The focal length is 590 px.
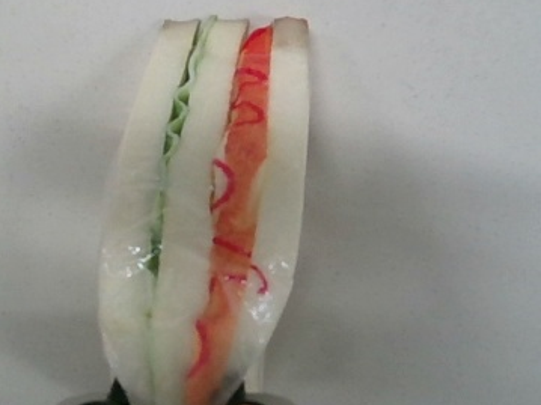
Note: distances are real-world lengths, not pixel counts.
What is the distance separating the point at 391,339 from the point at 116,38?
5.77 inches

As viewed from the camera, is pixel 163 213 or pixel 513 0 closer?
pixel 163 213

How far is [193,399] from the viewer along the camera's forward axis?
12.3 cm

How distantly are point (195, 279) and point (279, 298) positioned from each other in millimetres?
20

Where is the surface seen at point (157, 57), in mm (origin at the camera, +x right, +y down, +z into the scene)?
(-34, -44, 173)

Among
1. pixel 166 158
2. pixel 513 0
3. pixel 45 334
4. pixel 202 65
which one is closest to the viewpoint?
pixel 166 158

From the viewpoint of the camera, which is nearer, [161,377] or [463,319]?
[161,377]

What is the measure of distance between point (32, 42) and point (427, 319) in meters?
0.17

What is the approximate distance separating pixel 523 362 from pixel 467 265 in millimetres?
47

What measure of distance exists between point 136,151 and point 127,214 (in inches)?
0.75

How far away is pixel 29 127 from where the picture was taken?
0.631 ft

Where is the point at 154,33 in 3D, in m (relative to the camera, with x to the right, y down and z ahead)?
(-0.038, -0.055, 0.186)

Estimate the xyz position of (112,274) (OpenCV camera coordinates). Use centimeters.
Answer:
(-3.7, 1.7, 13.4)

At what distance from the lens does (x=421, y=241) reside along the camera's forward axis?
21.3 centimetres

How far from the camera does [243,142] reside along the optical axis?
0.15 m

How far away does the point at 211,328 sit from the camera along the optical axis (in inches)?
5.03

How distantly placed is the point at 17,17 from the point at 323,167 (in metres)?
0.11

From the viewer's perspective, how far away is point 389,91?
0.646ft

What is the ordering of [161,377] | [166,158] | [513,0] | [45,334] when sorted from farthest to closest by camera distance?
[45,334], [513,0], [166,158], [161,377]

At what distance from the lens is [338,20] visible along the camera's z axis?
189 mm

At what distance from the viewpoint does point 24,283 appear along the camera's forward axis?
0.685 ft

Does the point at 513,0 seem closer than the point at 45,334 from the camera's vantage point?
Yes

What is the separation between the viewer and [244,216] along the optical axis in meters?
0.14
